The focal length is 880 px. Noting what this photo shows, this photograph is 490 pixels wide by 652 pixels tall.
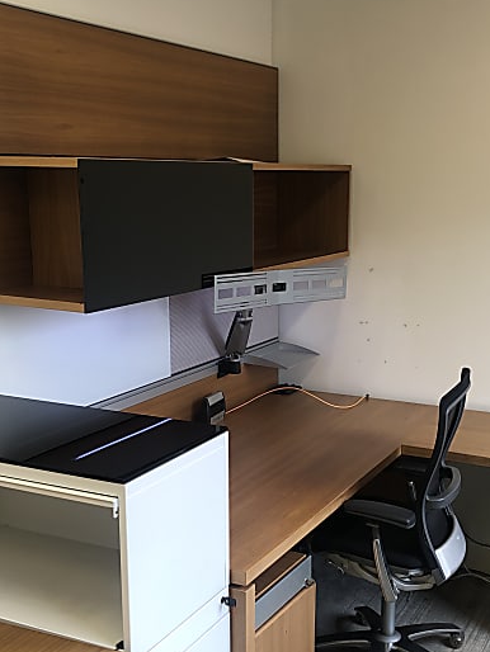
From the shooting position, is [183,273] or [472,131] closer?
[183,273]

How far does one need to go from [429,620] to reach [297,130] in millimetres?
2022

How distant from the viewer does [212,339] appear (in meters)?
3.32

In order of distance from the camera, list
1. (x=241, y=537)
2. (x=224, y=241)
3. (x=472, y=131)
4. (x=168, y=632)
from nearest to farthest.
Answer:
(x=168, y=632), (x=241, y=537), (x=224, y=241), (x=472, y=131)

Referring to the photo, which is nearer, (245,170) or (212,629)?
(212,629)

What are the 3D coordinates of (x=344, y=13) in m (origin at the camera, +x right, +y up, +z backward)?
(0.39, 1.22, -3.51)

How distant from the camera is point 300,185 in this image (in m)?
3.63

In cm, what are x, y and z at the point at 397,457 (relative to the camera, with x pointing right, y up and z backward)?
(53, -46, -302)

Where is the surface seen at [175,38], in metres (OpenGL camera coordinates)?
(-0.23, 0.95, -3.03)

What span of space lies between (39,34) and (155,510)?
1360mm

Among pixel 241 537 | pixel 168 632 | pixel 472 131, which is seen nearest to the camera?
pixel 168 632

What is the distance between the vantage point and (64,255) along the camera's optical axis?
94.0 inches

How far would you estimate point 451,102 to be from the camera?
11.0 feet

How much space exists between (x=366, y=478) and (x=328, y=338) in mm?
1095

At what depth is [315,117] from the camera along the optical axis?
363cm

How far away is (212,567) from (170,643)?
0.21 m

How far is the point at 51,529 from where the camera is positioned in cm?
232

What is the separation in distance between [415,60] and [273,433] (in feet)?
5.00

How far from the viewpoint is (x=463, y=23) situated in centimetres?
330

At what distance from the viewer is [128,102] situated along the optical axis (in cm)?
276

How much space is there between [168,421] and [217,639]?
535 millimetres

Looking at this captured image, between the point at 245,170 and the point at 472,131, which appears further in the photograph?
the point at 472,131

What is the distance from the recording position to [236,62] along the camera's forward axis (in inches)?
132
